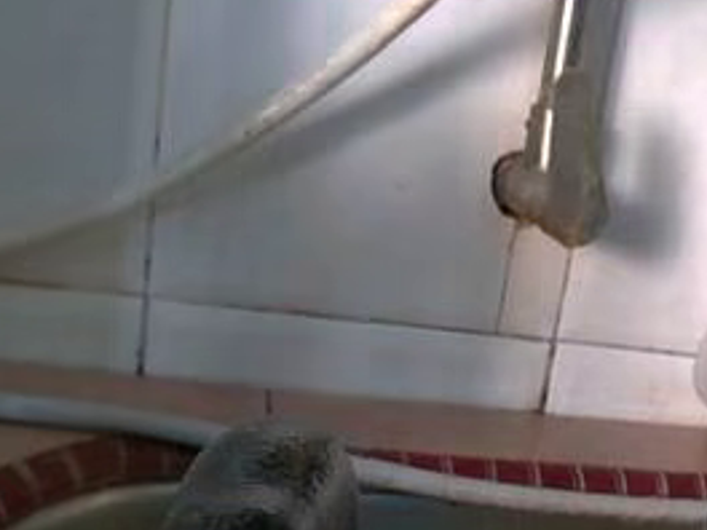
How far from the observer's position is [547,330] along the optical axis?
52.0cm

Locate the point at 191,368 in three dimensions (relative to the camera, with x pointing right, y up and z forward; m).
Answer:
(-0.073, -0.048, 0.504)

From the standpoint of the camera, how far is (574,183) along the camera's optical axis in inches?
16.88

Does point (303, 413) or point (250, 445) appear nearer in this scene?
point (250, 445)

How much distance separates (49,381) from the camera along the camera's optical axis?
0.473m

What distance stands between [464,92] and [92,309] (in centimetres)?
19.1

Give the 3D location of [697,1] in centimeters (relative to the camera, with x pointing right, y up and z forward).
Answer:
(15.6, 11.9, 49.1)

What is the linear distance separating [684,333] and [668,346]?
0.034 ft

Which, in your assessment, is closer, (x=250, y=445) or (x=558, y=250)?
(x=250, y=445)

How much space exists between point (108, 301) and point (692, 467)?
0.275m

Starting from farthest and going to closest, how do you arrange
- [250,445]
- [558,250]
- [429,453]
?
[558,250]
[429,453]
[250,445]

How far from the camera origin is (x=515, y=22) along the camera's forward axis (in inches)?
19.01

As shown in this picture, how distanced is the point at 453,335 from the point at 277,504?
0.441m

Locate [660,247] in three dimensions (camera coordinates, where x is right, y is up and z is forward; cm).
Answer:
(14.9, 0.9, 51.7)

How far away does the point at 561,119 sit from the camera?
425 millimetres

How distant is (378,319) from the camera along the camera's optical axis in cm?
51.0

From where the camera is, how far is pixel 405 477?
0.432m

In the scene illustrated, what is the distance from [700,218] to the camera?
516 mm

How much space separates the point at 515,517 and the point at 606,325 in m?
0.127

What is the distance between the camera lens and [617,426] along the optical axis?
1.702ft

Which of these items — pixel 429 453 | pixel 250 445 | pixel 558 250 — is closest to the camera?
pixel 250 445

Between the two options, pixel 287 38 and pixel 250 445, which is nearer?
pixel 250 445

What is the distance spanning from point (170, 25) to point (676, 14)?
0.729ft
